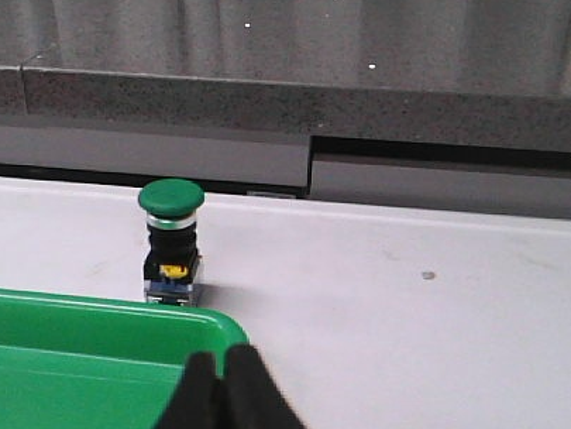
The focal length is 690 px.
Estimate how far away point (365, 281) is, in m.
0.454
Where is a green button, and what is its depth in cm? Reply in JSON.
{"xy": [171, 199], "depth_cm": 39.1}
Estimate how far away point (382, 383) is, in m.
0.371
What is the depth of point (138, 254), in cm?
48.4
